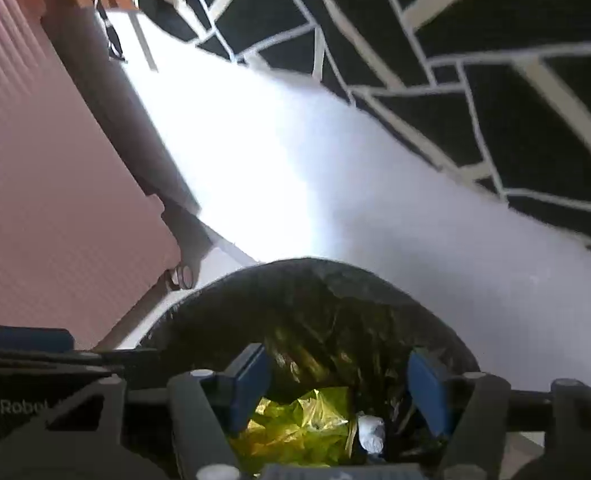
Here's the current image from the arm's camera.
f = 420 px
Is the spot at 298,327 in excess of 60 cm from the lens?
Nope
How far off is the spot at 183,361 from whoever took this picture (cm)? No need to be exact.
~41 cm
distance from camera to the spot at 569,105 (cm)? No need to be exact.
~14 cm
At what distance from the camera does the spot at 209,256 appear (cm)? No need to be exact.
~92 cm
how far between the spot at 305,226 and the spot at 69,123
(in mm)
~380 mm
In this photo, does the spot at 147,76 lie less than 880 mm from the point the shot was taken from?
Yep
